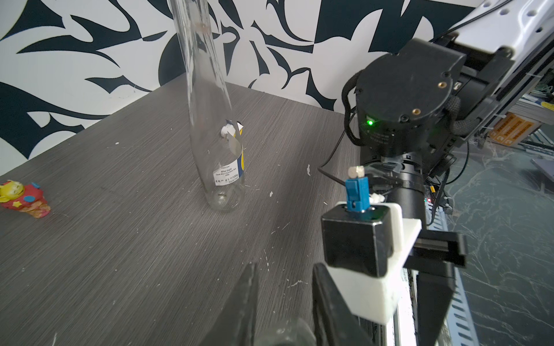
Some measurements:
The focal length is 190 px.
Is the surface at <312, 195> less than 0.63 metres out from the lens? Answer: yep
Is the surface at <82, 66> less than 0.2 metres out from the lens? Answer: nope
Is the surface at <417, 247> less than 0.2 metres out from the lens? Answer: yep
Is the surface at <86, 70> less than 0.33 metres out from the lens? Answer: nope
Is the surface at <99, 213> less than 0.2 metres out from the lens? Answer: nope
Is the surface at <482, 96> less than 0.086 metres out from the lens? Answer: nope
